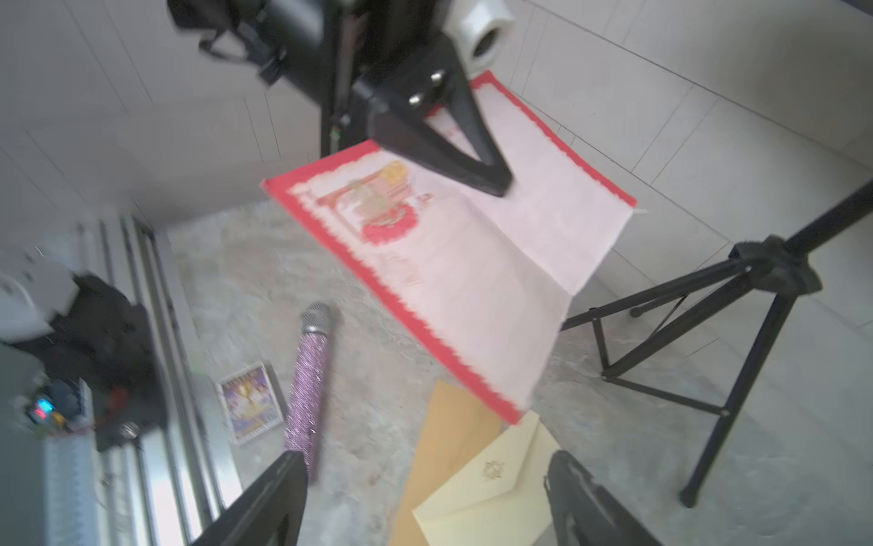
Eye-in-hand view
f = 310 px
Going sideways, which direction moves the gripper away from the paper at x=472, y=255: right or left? Left.
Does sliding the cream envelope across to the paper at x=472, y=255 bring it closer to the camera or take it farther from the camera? Closer.
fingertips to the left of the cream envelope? Yes.
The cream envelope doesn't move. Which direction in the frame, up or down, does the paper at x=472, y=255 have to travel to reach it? Down.
